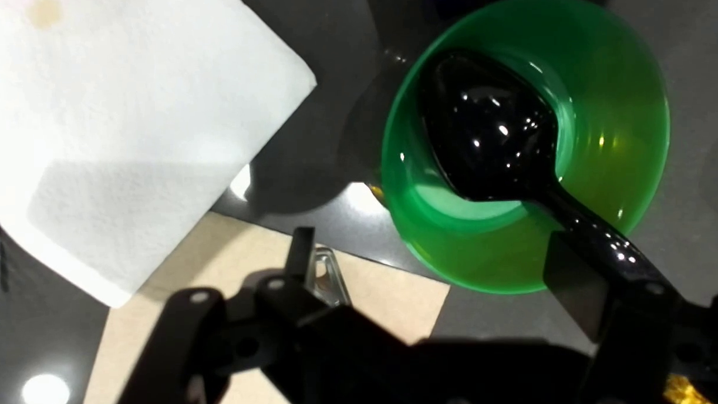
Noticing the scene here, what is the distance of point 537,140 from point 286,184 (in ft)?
0.393

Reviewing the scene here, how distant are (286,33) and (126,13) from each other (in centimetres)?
6.8

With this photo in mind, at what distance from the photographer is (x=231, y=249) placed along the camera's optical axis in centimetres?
22.2

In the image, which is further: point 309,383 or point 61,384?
point 61,384

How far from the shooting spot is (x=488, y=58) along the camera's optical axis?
187 mm

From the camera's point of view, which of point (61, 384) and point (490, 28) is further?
point (61, 384)

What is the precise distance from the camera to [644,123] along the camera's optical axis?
18.2 cm

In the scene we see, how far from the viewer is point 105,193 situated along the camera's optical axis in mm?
203

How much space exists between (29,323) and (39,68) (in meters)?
0.128

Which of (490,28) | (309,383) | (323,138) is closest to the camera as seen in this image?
(309,383)

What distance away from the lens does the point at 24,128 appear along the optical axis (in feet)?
0.628

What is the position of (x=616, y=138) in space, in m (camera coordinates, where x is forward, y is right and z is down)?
(0.195, 0.116, -0.029)

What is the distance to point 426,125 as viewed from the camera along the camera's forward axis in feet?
0.630

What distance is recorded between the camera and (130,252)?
0.212 metres

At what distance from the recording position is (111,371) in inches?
9.13

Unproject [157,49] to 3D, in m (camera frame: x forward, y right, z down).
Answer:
(0.189, -0.089, -0.067)

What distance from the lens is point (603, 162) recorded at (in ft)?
0.662

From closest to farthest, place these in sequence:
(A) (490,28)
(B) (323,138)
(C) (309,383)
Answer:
(C) (309,383) → (A) (490,28) → (B) (323,138)

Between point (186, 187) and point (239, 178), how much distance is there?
2.5 centimetres

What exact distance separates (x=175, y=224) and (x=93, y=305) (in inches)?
2.51

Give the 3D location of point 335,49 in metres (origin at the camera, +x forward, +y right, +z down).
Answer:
(0.200, -0.011, -0.071)

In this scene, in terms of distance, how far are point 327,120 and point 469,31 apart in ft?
0.246

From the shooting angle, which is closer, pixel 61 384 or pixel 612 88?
pixel 612 88
